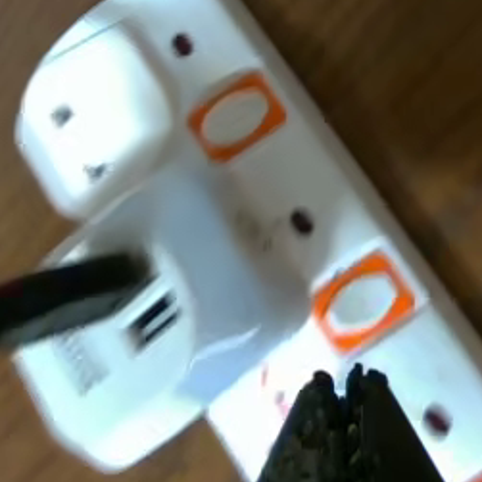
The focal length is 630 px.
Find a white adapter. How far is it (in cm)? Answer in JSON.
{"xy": [183, 148], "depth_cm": 15.6}
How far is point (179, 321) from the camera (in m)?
0.12
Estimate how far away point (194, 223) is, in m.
0.12
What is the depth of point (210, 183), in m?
0.13
